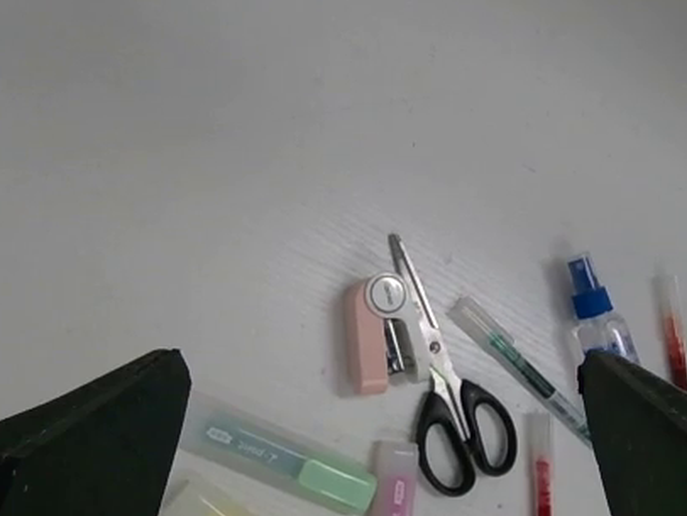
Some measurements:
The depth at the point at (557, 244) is 42.8 cm.
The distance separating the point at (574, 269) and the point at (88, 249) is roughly 28.2 cm.
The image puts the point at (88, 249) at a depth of 34.9 cm.
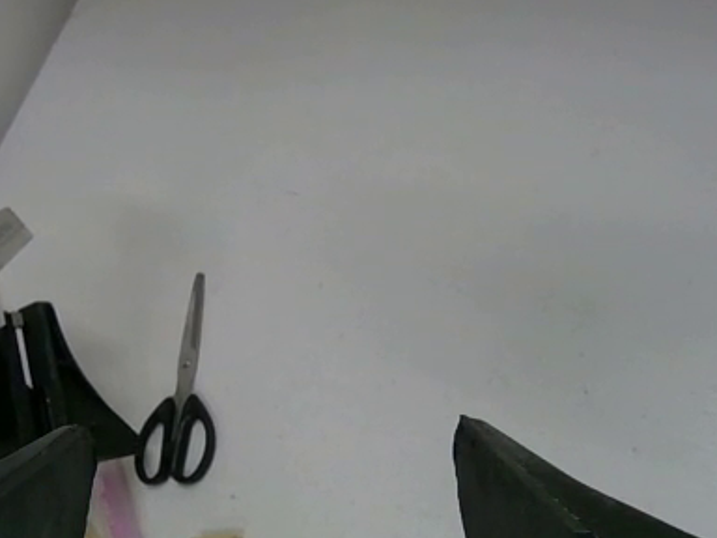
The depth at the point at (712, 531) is 33.2 cm.
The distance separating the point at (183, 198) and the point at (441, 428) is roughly 29.2 cm.
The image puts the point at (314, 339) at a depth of 47.2 cm.
